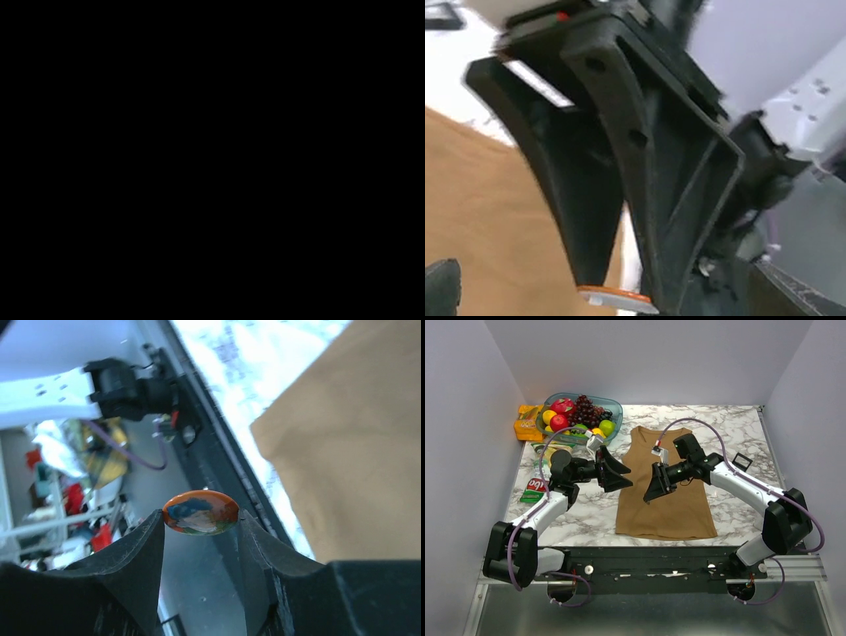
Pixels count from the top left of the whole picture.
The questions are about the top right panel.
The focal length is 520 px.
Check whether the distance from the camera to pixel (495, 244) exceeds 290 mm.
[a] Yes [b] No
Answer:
a
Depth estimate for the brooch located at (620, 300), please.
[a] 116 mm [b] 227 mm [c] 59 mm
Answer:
b
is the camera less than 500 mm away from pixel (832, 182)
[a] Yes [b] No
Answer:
b
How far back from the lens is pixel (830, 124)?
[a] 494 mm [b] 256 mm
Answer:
a
